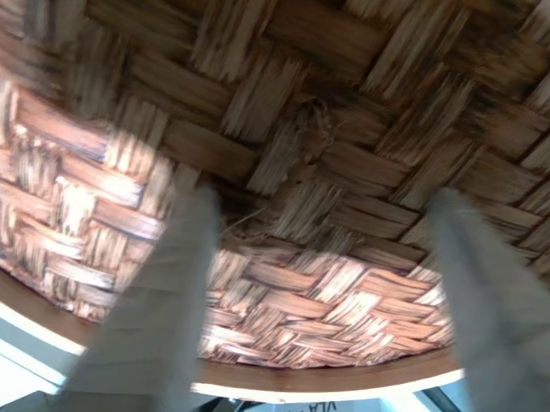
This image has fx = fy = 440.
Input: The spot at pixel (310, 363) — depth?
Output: ~0.207 m
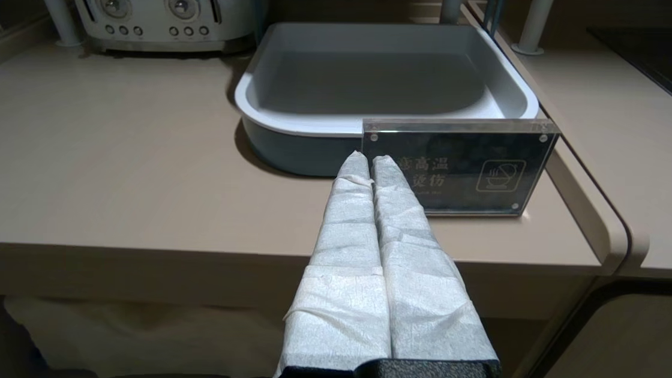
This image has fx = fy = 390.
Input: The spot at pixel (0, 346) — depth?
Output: ~0.469 m
